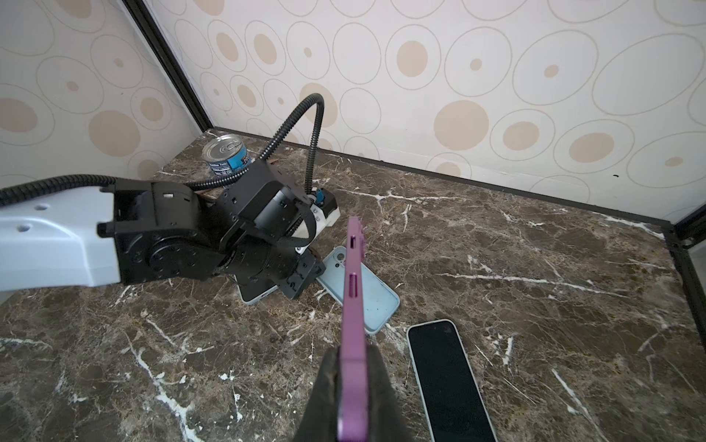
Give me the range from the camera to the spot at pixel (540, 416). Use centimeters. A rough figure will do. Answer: 30 centimetres
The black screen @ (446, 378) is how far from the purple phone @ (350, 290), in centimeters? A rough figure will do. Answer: 31 centimetres
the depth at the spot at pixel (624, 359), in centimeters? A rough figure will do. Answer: 33 centimetres
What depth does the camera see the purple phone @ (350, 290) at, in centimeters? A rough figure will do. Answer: 11 centimetres
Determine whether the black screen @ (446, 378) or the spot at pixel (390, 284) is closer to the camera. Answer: The black screen @ (446, 378)
